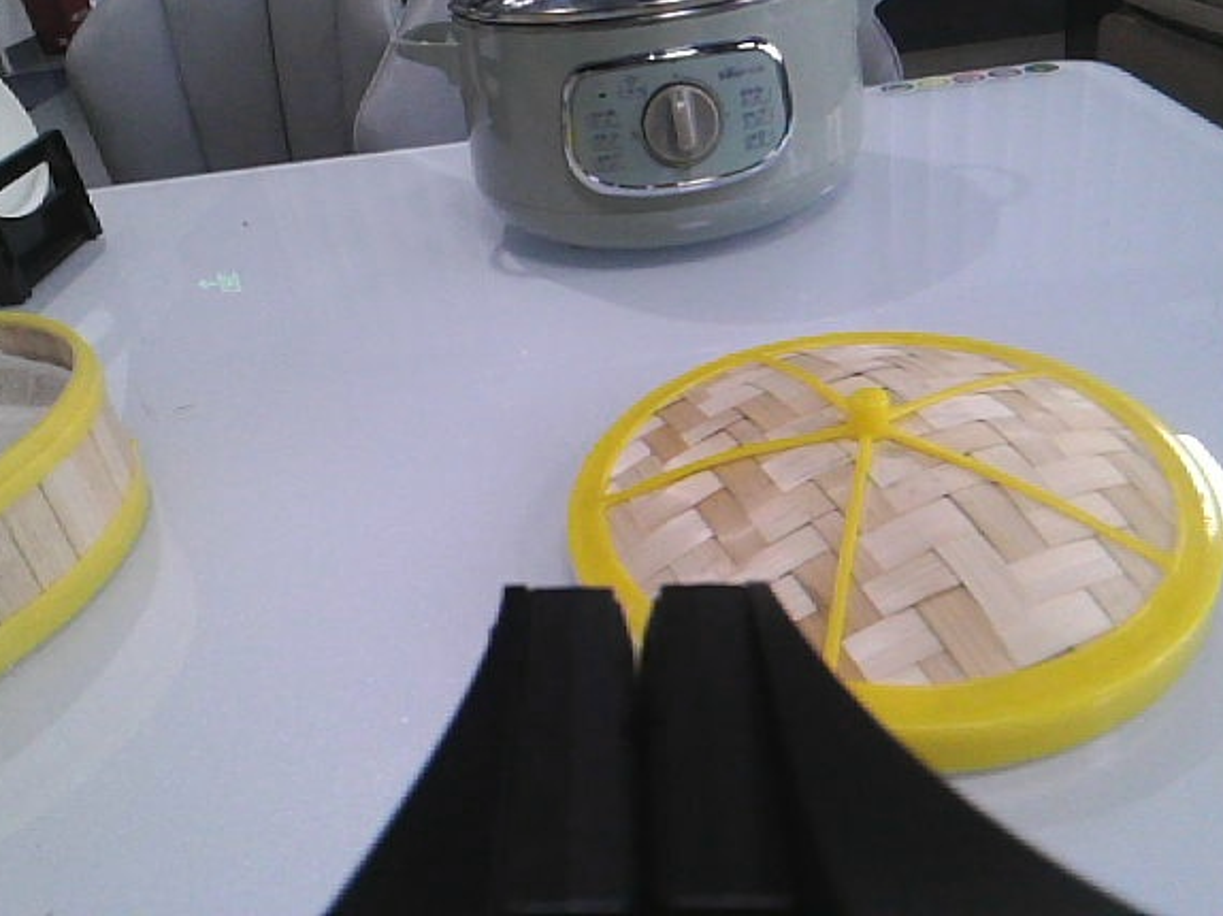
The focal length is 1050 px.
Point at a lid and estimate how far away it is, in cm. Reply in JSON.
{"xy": [981, 531], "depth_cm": 32.5}
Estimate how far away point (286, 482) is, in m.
0.46
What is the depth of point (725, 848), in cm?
7.8
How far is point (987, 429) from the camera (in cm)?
36.4
